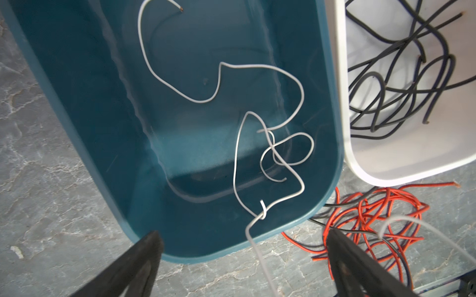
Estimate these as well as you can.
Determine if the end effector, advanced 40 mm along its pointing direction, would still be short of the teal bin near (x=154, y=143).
Yes.
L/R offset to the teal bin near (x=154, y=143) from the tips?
8.1 cm left.
